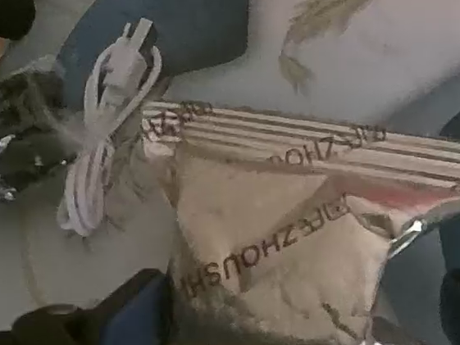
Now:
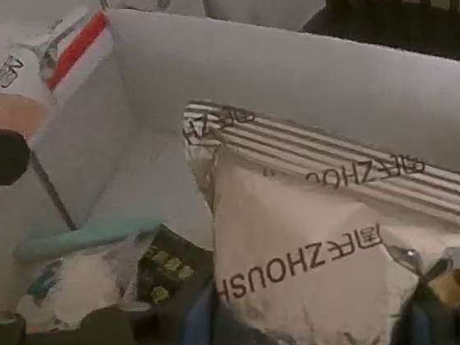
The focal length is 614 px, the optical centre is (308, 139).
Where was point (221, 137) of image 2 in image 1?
moved
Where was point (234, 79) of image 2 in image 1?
out of view
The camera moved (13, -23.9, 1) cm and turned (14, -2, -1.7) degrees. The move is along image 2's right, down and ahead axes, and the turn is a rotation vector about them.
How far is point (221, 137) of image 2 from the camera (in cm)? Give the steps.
Same point in image 1: it moved, so can't triangulate
Depth by eye ≈ 15.5 cm
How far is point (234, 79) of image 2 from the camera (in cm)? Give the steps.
Same point in image 1: out of view, so can't triangulate
Depth by eye ≈ 37.6 cm
